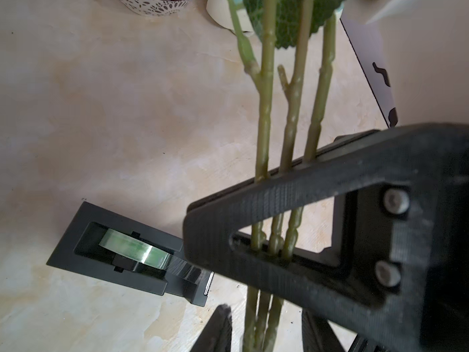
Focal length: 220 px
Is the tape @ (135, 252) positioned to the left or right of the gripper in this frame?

left

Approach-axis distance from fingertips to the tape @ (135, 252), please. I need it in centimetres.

6.0

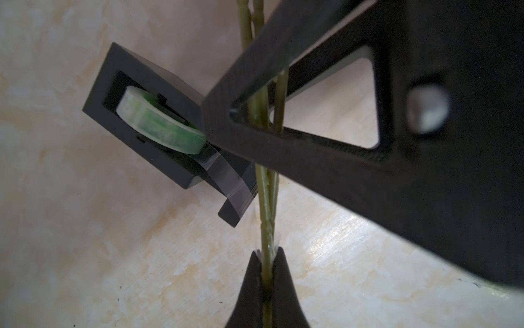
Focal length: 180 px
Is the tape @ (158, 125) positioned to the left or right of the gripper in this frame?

left

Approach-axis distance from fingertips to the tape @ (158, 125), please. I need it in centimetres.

2.6

